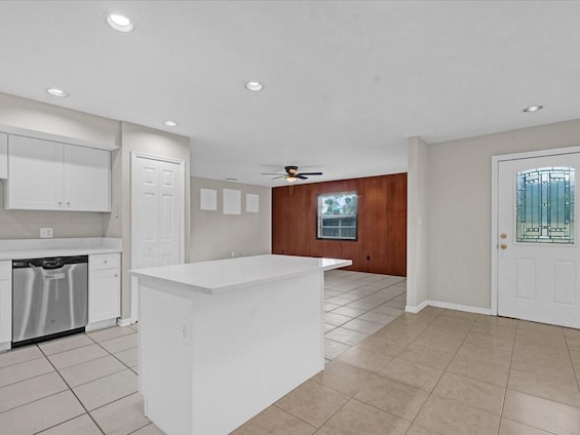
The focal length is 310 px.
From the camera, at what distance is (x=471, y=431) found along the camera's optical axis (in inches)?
74.1

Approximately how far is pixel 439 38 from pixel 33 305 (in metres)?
4.22

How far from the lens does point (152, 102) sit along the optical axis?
10.3ft

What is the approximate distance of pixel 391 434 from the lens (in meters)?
1.85

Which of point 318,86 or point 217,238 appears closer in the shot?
point 318,86

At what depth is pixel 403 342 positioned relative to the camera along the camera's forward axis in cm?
329

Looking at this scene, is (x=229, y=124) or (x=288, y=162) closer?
(x=229, y=124)

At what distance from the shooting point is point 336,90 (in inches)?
116

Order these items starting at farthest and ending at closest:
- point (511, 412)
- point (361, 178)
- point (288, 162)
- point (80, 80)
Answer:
1. point (361, 178)
2. point (288, 162)
3. point (80, 80)
4. point (511, 412)

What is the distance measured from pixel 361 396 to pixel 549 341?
8.10 feet

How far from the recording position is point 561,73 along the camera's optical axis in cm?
259

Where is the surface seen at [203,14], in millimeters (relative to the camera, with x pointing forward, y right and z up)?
(1862, -521, 1222)

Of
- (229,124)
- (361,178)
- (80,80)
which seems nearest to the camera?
(80,80)

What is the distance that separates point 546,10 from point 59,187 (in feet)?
14.7

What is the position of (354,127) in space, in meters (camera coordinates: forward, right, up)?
(4.06, 0.84, 1.17)

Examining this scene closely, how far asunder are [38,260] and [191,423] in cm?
251

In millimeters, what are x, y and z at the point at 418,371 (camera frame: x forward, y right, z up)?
(2634, 1079, -1301)

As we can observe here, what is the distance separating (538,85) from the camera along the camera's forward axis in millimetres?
2806

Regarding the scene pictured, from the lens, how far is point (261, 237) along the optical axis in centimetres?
1013

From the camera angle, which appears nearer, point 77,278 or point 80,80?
point 80,80

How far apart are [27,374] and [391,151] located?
537 cm

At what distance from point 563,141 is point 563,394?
9.64ft

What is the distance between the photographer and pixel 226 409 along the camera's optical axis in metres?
1.82
